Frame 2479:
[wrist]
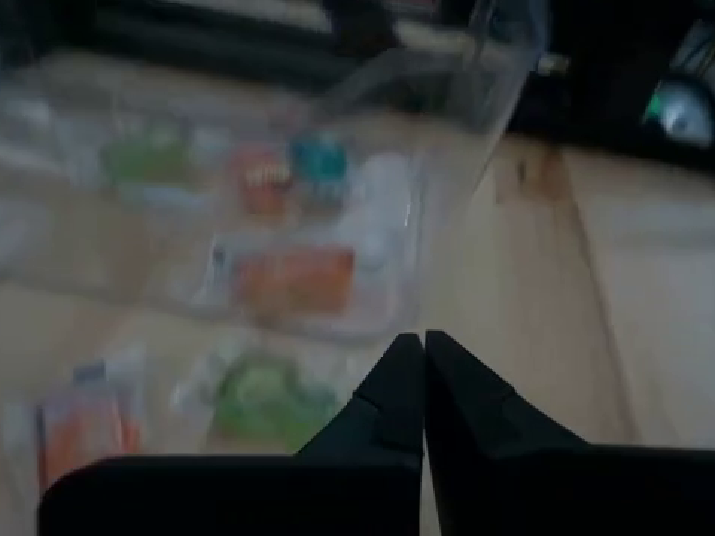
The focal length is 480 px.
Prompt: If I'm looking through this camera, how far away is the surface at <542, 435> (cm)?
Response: 6.1 centimeters.

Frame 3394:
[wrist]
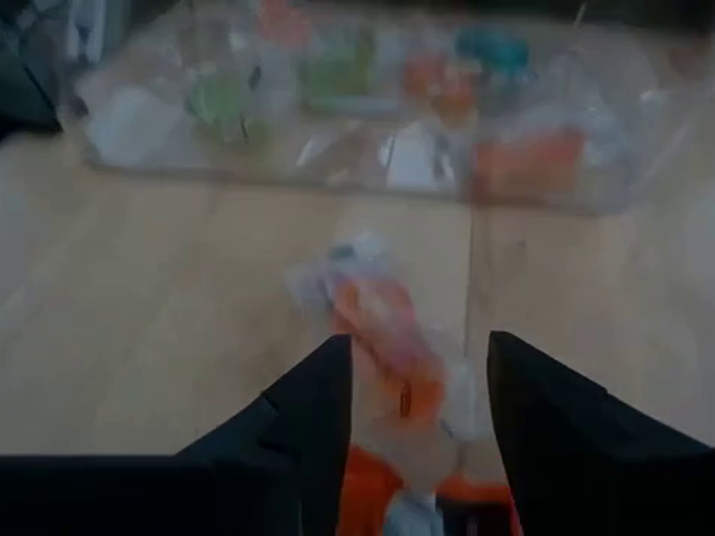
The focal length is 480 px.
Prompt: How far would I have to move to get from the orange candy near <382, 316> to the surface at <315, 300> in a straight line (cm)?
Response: 2.2 centimeters.

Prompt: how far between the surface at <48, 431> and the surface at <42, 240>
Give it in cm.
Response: 7.4 centimeters.

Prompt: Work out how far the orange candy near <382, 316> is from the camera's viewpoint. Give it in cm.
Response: 14.0 centimeters.

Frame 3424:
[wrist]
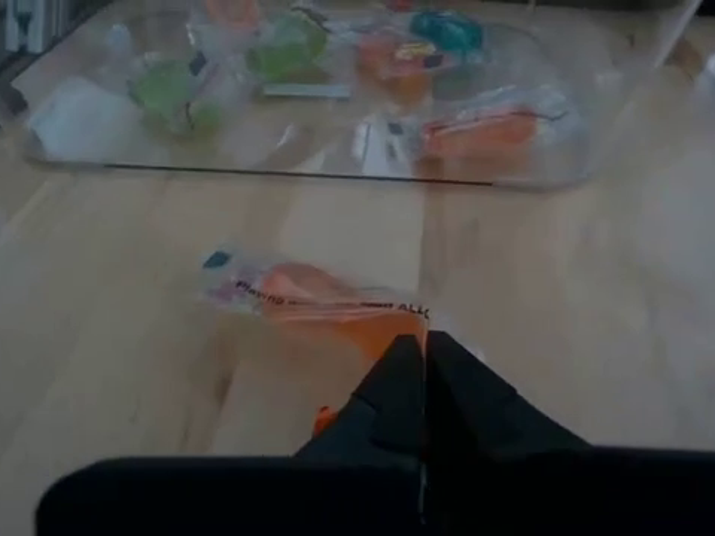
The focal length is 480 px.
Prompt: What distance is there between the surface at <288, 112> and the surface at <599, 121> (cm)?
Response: 13.5 centimeters.

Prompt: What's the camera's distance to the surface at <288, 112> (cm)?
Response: 20.6 centimeters.

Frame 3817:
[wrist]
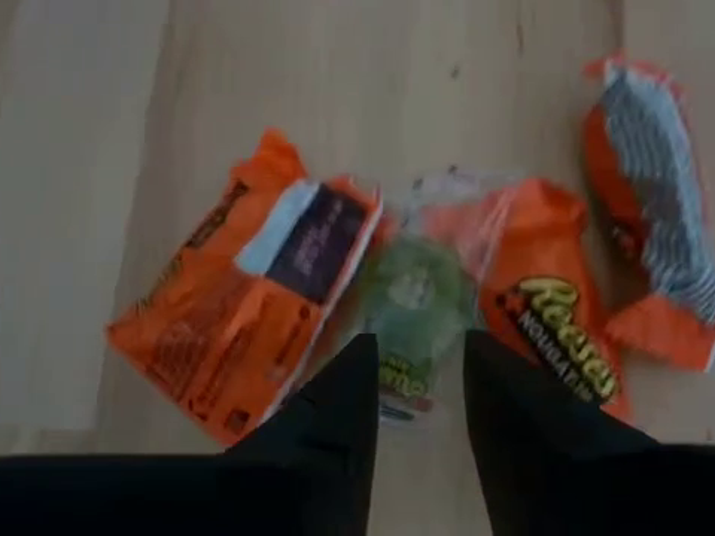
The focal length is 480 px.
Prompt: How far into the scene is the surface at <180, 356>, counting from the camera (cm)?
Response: 11.2 centimeters.

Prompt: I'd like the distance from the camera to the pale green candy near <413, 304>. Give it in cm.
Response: 12.0 centimeters.

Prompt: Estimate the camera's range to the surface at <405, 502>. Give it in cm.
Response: 12.1 centimeters.

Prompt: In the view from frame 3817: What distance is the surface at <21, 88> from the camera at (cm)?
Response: 14.4 centimeters.

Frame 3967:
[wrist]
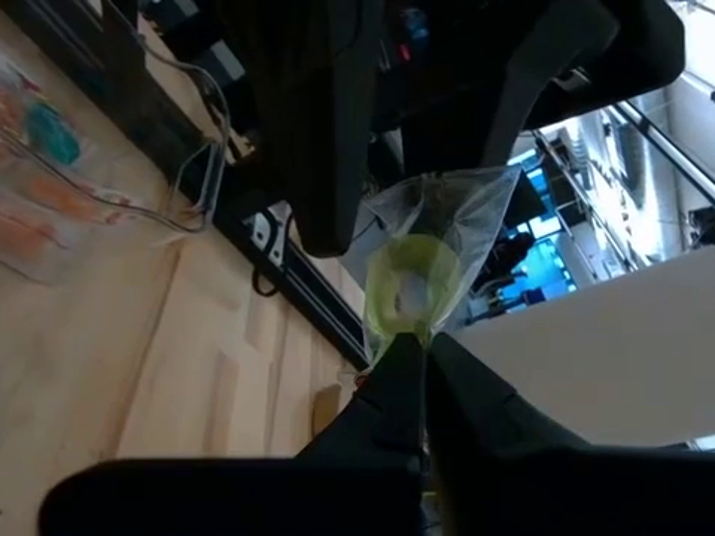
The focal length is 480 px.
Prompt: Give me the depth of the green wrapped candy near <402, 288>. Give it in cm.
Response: 11.3 centimeters.

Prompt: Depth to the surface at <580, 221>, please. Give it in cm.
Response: 469.3 centimeters.

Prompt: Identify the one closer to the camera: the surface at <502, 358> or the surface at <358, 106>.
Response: The surface at <358, 106>.

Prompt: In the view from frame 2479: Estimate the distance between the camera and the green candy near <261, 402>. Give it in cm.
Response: 15.2 centimeters.

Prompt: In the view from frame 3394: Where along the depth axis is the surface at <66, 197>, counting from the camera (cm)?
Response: 18.0 centimeters.

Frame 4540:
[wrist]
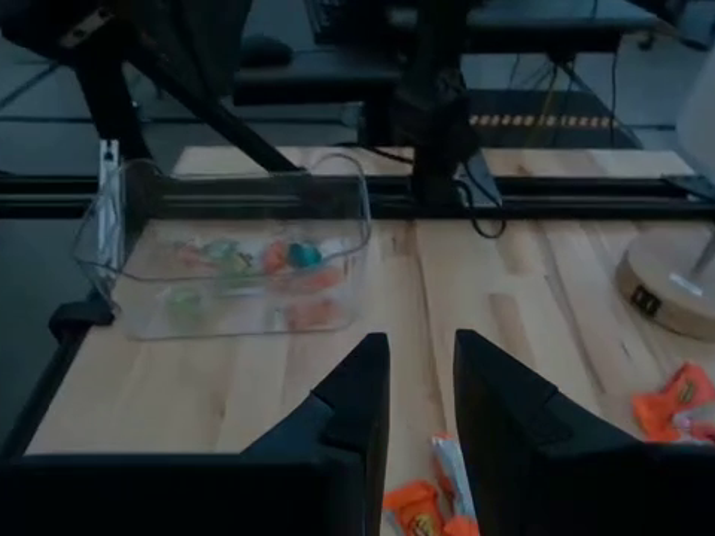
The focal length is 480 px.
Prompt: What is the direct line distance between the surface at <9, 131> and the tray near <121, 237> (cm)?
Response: 265.4 centimeters.

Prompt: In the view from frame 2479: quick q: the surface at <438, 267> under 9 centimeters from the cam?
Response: Nope.

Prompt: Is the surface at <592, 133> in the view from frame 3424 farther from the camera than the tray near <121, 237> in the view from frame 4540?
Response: Nope.

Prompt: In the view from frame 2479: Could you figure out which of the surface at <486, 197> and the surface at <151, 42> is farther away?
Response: The surface at <151, 42>.

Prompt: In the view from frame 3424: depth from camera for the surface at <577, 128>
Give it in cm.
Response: 20.4 centimeters.

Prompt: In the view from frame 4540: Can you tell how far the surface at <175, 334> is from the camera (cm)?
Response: 46.7 centimeters.

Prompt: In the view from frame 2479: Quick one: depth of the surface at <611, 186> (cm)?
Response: 27.8 centimeters.

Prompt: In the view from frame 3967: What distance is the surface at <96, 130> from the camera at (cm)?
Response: 39.0 centimeters.

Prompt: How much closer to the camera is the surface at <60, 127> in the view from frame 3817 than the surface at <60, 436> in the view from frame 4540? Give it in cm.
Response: 24.6 centimeters.

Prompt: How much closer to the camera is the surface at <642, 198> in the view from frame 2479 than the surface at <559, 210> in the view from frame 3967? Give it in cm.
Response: 443.7 centimeters.

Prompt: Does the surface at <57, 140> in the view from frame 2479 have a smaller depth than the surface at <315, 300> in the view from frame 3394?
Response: Nope.

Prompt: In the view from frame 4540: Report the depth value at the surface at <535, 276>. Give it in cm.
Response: 53.3 centimeters.

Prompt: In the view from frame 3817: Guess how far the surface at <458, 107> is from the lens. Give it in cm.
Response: 14.2 centimeters.

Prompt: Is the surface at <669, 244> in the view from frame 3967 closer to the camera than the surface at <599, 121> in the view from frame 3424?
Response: Nope.

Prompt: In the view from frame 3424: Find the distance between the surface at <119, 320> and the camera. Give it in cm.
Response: 13.7 centimeters.

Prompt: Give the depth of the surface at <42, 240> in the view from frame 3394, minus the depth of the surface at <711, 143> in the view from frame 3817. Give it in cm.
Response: 2.6 centimeters.

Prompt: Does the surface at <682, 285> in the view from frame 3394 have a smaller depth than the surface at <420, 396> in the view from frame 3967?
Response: Nope.

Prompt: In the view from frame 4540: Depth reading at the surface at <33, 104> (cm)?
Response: 281.1 centimeters.

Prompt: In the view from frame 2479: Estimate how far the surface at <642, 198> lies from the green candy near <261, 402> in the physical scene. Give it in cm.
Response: 24.2 centimeters.

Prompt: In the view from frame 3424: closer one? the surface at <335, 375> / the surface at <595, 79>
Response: The surface at <335, 375>.

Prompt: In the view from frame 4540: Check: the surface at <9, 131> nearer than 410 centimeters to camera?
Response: Yep.

